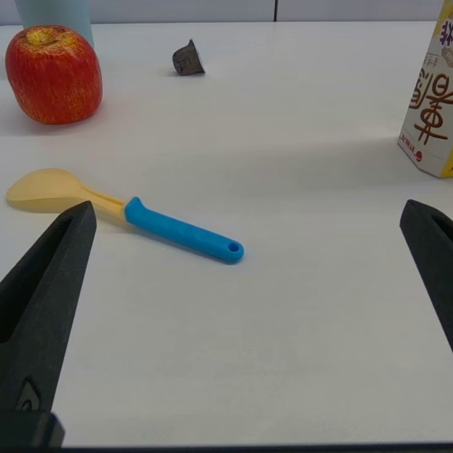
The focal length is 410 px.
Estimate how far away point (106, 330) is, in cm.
20.6
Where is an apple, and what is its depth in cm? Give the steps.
Location: (50, 57)
Opposite edges: (41, 25), (66, 123)
Size in the image = √((66 − 41)² + (123 − 25)²) = 101 px
Real size ≈ 8.0 cm
Distance = focal length × real size / size in the image = 410 × 8.0 / 101 = 32.5 cm
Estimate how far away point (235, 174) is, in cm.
30.6
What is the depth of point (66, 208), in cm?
27.2
